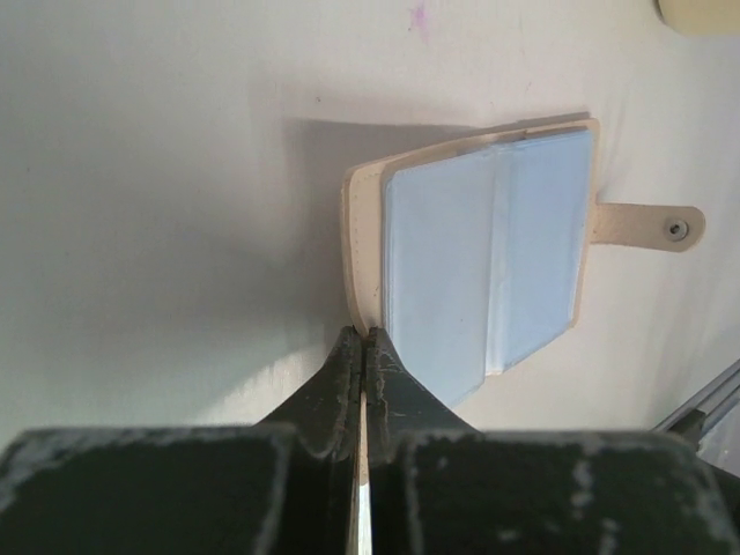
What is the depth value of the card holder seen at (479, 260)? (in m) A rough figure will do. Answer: around 0.18 meters
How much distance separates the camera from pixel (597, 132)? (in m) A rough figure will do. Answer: around 0.23 meters
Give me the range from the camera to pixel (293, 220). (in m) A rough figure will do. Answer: around 0.14 meters
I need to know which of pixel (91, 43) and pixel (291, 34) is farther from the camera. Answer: pixel (291, 34)
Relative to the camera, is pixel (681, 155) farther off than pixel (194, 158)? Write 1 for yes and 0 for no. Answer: 1
